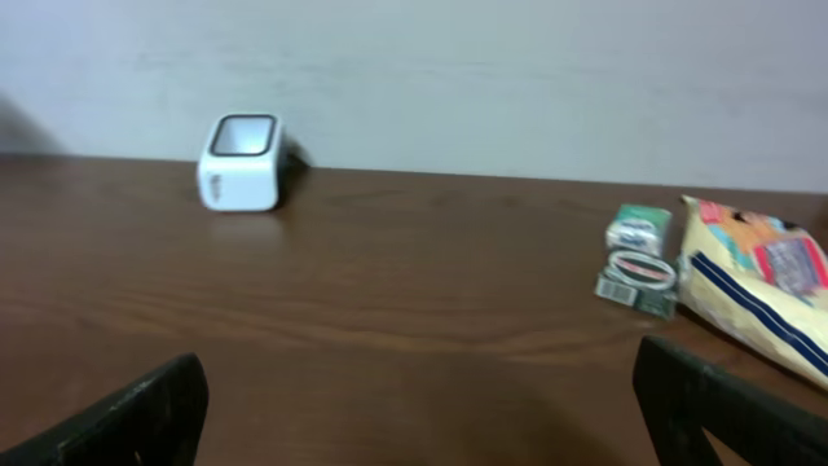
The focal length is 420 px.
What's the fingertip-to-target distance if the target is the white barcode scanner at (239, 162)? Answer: I estimate 43.6 centimetres.
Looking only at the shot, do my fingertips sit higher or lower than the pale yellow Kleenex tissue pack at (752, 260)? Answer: In the shot, the fingertips appear lower than the pale yellow Kleenex tissue pack at (752, 260).
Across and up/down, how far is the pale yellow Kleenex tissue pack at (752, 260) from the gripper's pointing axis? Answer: It's 30.7 centimetres to the right and 10.9 centimetres down in the gripper's frame.
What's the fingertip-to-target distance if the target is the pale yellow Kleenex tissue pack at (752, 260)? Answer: I estimate 41.7 centimetres.
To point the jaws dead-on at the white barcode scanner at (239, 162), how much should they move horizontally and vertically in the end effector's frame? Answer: To line the gripper up with the white barcode scanner at (239, 162) in its own frame, it should move 19.4 centimetres to the left and 5.4 centimetres down.
